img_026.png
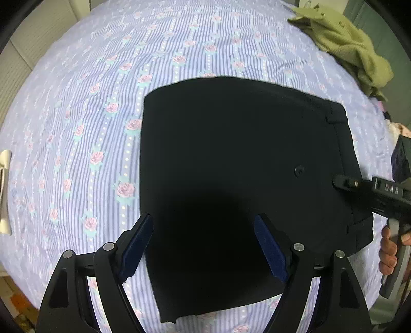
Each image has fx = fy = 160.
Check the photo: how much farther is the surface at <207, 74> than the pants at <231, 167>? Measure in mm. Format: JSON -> {"answer_mm": 40}
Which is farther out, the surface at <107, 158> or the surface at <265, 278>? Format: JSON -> {"answer": "surface at <107, 158>"}
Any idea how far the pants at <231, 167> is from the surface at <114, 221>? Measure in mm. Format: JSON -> {"answer_mm": 148}
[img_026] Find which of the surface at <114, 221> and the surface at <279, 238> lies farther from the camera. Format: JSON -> {"answer": "surface at <114, 221>"}
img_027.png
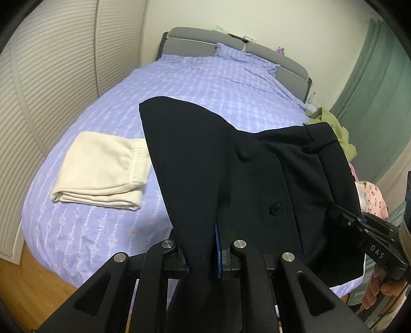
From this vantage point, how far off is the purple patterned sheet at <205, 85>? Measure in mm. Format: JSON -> {"answer_mm": 930}
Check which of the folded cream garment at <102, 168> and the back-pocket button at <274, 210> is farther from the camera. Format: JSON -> {"answer": "folded cream garment"}
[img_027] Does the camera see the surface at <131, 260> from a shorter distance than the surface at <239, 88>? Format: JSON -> {"answer": true}
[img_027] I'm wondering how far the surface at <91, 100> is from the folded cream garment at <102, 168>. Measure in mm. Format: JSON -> {"answer_mm": 1314}
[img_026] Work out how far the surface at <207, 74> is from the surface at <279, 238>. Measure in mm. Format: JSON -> {"answer_mm": 232}
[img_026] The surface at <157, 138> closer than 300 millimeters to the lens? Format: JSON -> {"answer": true}
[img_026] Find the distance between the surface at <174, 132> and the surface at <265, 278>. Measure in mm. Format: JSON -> {"answer_mm": 196}
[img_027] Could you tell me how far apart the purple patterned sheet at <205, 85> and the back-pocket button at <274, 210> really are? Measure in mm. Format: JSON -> {"answer_mm": 974}
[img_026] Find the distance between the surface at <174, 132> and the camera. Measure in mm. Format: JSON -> {"answer_mm": 167}
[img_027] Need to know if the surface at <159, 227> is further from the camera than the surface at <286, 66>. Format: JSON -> {"answer": false}
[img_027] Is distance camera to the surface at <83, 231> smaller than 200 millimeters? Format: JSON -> {"answer": false}
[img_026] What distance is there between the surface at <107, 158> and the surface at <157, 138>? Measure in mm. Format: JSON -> {"answer_mm": 74}
